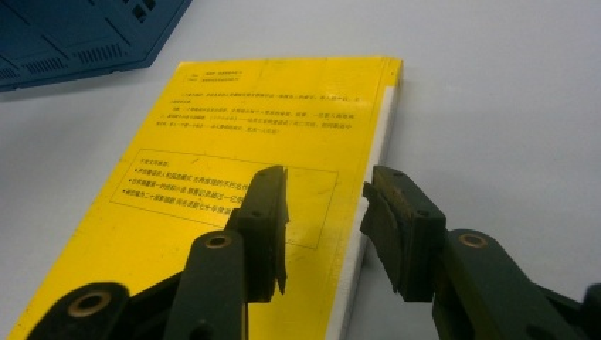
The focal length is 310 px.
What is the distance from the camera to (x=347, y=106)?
0.477 ft

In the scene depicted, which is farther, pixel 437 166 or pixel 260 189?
pixel 437 166

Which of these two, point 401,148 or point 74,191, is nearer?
point 401,148

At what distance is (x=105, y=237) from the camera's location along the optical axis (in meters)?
0.150

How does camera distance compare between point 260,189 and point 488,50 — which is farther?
point 488,50

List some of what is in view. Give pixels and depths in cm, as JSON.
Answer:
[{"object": "blue rack", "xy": [78, 36], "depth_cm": 25.8}, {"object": "yellow book", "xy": [234, 142], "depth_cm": 15.5}]

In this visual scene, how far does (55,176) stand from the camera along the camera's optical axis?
0.749 feet

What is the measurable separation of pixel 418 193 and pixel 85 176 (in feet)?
0.745

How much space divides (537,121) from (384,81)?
0.217 ft

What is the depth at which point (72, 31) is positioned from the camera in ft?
0.837

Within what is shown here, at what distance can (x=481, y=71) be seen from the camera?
0.497 ft

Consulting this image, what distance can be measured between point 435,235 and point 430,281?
0.012 meters

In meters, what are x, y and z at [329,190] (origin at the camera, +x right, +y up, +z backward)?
(0.012, -0.008, -0.126)

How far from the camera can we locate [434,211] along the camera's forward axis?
7.0 cm

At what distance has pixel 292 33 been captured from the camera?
0.731 feet

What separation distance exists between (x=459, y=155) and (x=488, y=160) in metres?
0.011

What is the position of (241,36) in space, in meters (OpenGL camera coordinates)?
(-0.046, 0.107, -0.244)

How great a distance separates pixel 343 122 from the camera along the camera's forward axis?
0.142m
